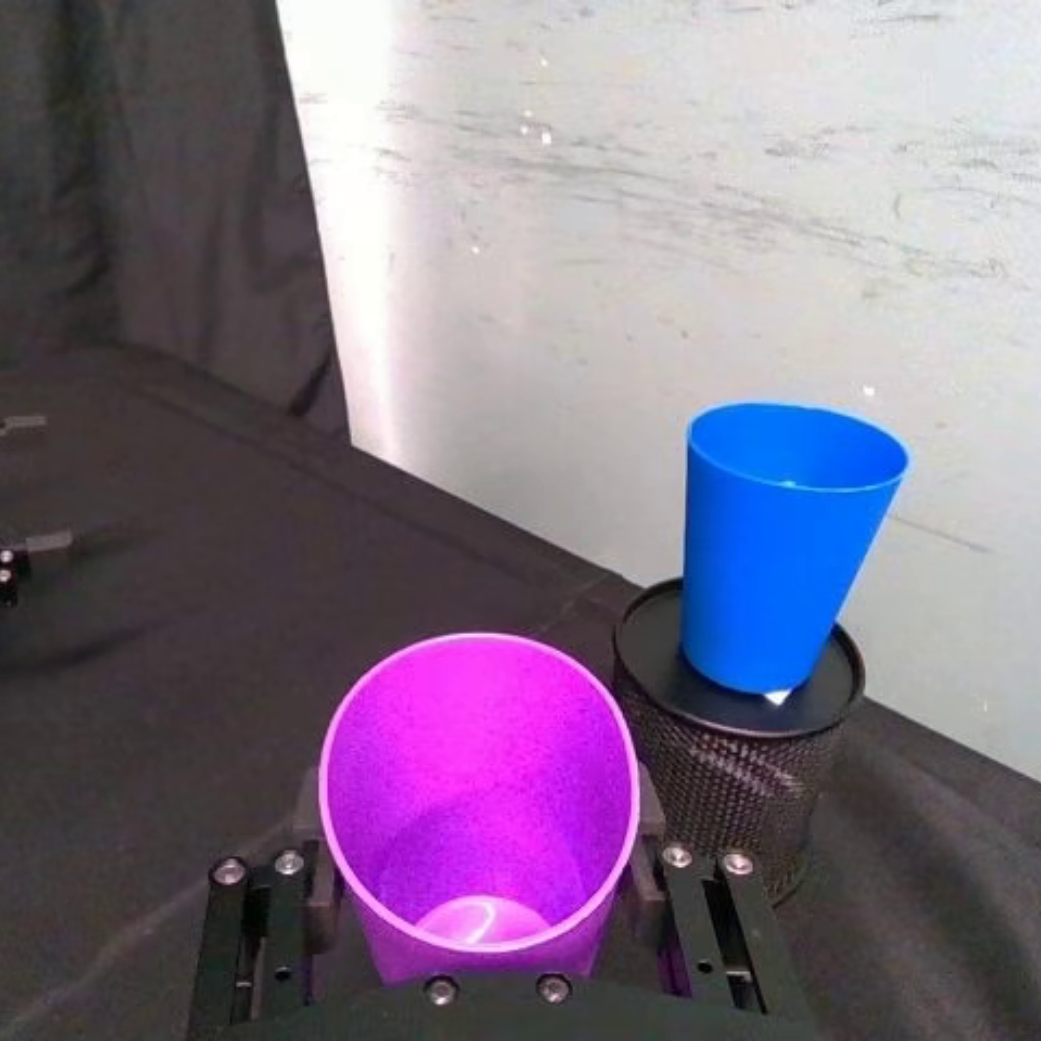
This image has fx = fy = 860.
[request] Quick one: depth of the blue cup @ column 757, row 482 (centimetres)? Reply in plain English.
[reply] Roughly 23.9 cm from the viewpoint.
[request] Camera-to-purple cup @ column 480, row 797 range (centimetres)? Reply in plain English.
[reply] The purple cup @ column 480, row 797 sits about 17.6 cm away.
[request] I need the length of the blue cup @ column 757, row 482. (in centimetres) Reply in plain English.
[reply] Roughly 9.3 cm at its longest.
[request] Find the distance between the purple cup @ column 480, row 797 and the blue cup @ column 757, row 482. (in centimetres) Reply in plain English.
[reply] Close to 12.4 cm.
